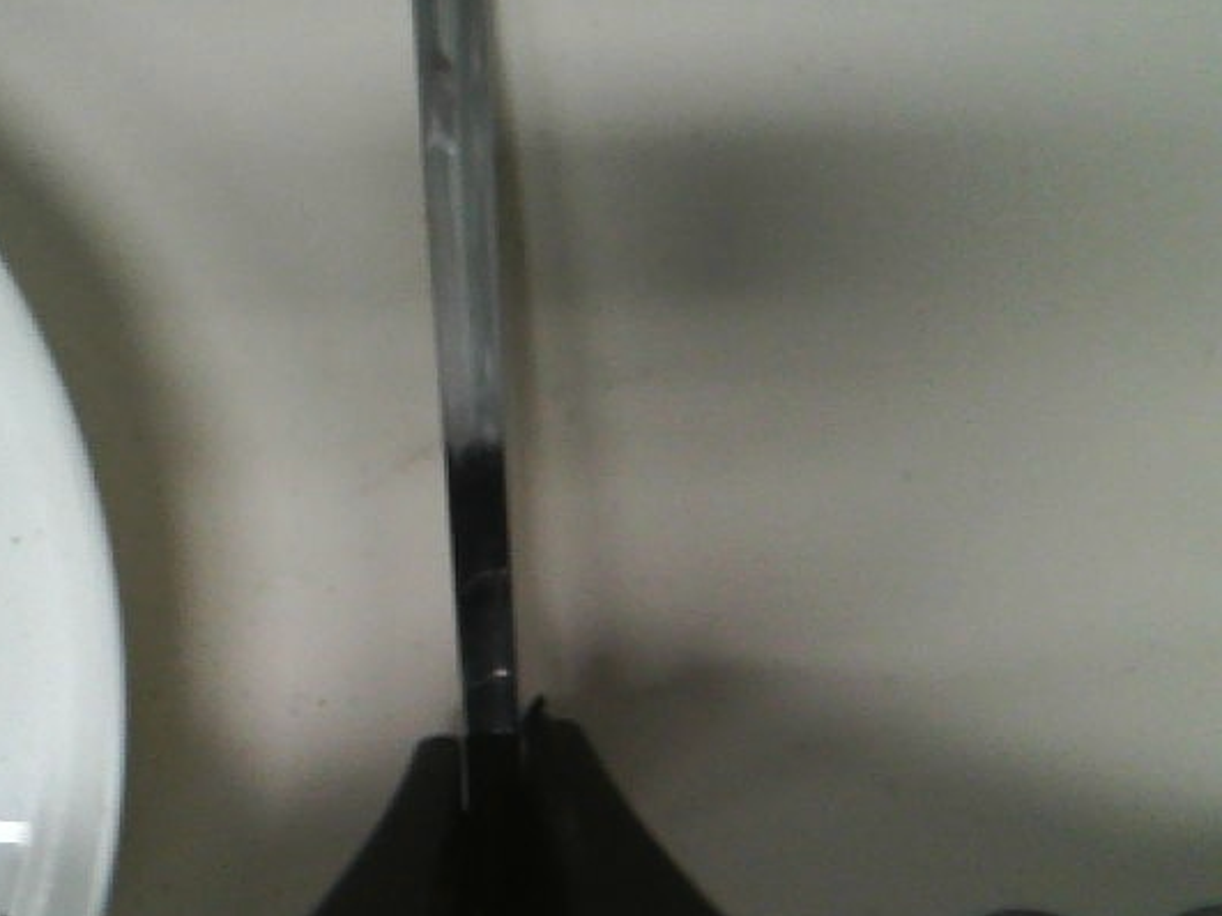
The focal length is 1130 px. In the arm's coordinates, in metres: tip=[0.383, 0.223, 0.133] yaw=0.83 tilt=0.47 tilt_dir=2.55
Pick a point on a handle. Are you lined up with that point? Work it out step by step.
Handle: at (459, 327)
Spot straight below the gripper: (517, 801)
Offset right in the image: about -0.005 m
Offset up in the image: about 0.054 m
Image right, in the arm's axes = (cos(yaw), sin(yaw)) = (cos(0.83), sin(0.83)) = (0.675, 0.738)
Image up, in the arm's axes = (-sin(yaw), cos(yaw)) = (-0.738, 0.675)
Move = offset right * image right + offset up * image up = -0.005 * (0.675, 0.738) + 0.054 * (-0.738, 0.675) = (-0.043, 0.033) m
Target = tip + move = (0.383, 0.223) + (-0.043, 0.033) = (0.340, 0.256) m
Distance to move = sqrt((-0.043)^2 + 0.033^2) = 0.054 m
Lined up (within 0.02 m)? 0.054 >= 0.02, so no
